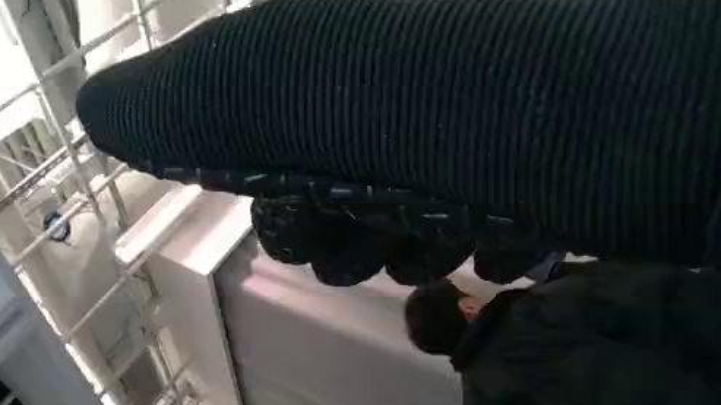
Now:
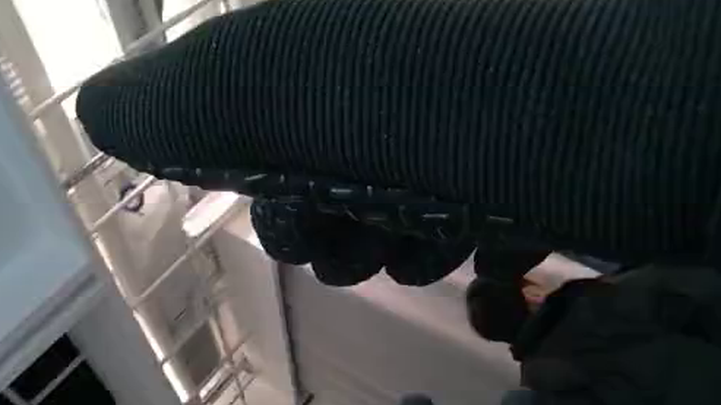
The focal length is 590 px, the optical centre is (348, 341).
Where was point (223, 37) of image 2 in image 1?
on the gripper
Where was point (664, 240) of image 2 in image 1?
on the gripper
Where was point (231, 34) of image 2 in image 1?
on the gripper
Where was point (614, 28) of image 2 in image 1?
on the gripper
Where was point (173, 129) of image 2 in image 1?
on the gripper
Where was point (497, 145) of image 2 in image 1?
on the gripper
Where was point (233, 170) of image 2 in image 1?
on the gripper
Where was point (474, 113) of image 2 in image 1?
on the gripper
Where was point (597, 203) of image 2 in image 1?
on the gripper
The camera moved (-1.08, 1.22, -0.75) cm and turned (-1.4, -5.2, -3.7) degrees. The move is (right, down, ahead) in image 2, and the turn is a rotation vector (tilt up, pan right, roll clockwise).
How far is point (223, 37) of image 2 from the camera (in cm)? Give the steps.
Same point in image 1: it moves with the camera, so can't triangulate
Depth ≈ 7.6 cm
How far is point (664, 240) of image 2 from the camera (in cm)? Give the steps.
Same point in image 1: it moves with the camera, so can't triangulate
Depth ≈ 6.1 cm
